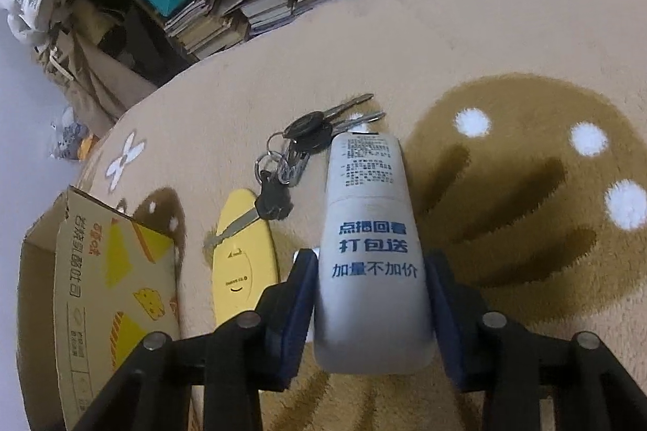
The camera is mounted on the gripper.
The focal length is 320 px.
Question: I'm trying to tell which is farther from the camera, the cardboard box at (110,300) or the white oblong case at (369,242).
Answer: cardboard box

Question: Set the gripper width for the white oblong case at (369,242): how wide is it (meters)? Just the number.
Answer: 0.04

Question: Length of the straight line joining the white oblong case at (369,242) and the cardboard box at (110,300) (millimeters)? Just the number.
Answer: 182

